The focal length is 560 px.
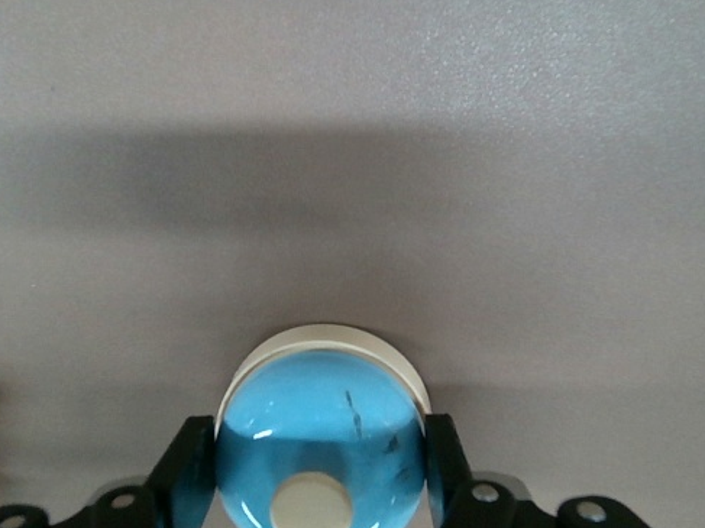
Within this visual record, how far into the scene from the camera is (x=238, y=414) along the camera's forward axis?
0.146 m

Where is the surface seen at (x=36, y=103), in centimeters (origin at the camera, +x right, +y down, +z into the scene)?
(-9.0, -4.6, 15.6)

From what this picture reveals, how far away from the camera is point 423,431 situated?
0.151m

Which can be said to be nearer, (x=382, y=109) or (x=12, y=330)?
(x=382, y=109)

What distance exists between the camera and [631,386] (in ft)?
0.541

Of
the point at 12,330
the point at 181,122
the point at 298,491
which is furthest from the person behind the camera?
the point at 12,330

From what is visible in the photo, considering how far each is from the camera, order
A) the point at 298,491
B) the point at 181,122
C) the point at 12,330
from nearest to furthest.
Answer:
1. the point at 298,491
2. the point at 181,122
3. the point at 12,330

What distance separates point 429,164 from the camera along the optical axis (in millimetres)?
152

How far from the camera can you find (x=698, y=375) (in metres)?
0.163

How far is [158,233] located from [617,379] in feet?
0.463

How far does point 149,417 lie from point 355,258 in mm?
84

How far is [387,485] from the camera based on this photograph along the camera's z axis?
0.460ft

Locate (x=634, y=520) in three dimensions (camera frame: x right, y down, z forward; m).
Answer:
(0.052, 0.047, 0.105)

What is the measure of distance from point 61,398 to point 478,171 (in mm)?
147

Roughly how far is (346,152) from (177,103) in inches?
1.93

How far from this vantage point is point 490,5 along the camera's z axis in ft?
0.460

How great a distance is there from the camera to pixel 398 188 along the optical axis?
15.5cm

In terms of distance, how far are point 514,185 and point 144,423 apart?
0.443 feet

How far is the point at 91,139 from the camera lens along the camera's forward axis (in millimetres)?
158

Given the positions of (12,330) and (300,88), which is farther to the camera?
(12,330)

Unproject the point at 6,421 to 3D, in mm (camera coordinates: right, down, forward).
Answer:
(-113, 51, 184)

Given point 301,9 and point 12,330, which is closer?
point 301,9

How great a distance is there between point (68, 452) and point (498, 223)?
0.155 metres
